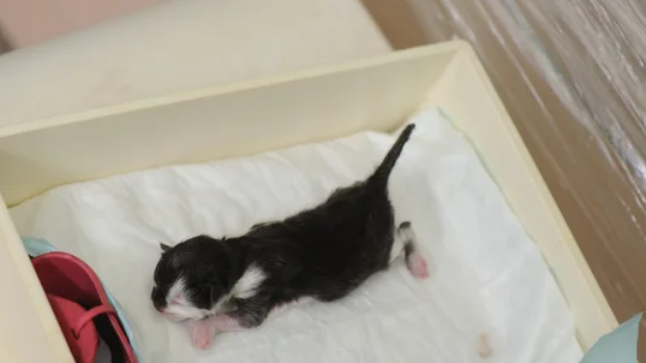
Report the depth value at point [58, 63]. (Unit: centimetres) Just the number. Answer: 58.8
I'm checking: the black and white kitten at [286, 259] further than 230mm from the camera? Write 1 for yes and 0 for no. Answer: 1
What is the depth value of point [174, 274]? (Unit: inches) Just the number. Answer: 19.8
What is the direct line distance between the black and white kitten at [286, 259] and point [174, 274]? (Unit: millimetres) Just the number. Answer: 54
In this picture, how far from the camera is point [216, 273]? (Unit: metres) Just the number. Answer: 0.507
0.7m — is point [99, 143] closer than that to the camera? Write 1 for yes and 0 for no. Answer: 1
